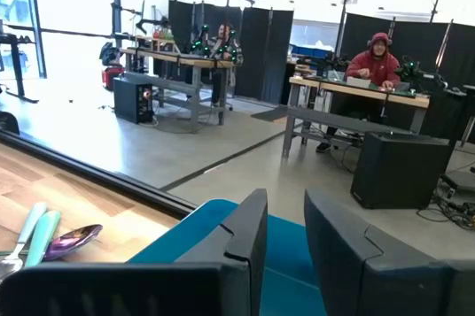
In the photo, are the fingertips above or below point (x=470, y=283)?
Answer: above
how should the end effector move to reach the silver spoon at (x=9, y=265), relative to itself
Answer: 26.3 cm to the left, 14.5 cm down, 13.0 cm forward
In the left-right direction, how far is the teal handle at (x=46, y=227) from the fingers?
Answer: 26.5 cm to the left
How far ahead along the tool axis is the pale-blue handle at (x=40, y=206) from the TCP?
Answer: 22.8 cm
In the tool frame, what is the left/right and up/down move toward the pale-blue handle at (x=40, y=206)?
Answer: 30.3 cm to the left, 13.7 cm down
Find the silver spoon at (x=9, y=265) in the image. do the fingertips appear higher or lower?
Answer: higher
